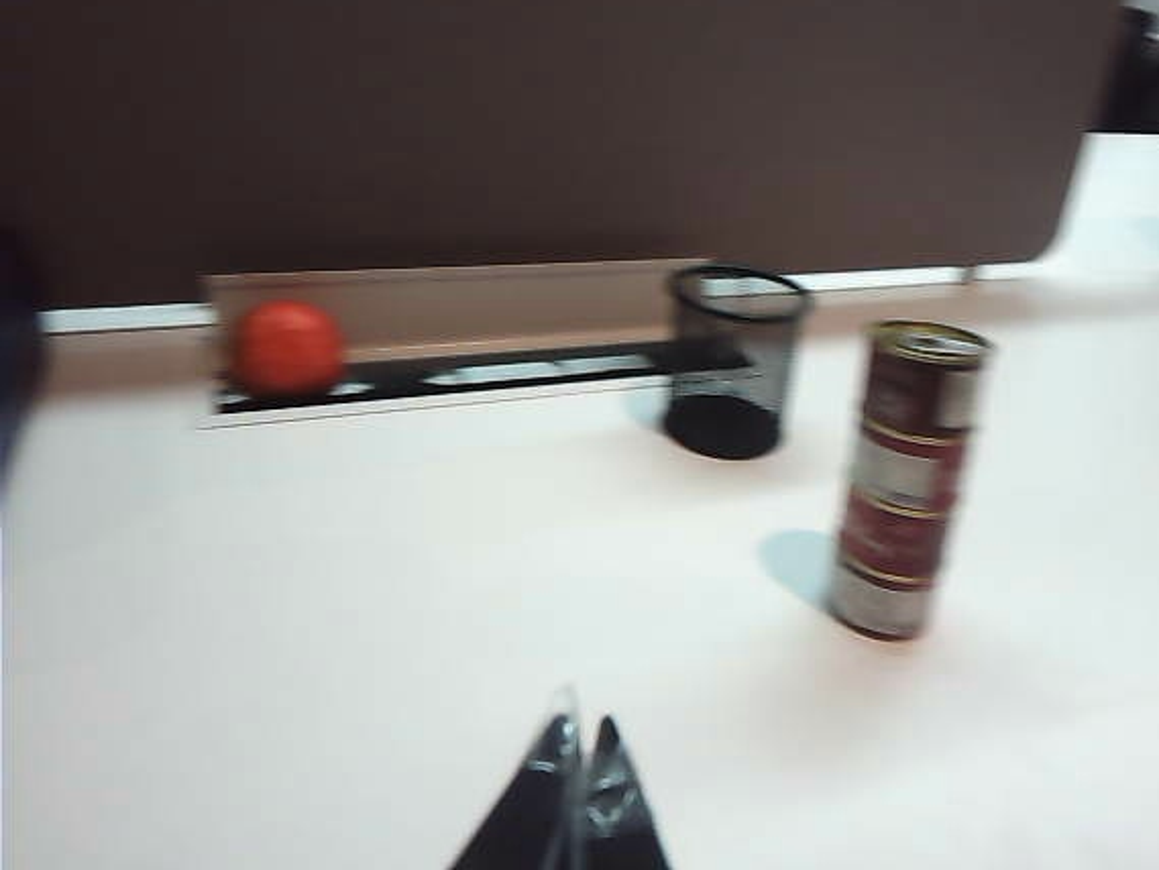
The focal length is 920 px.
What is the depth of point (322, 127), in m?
0.64
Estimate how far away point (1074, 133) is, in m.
0.90
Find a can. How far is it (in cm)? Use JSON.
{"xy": [925, 365], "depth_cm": 38.3}
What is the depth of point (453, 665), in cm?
39.7
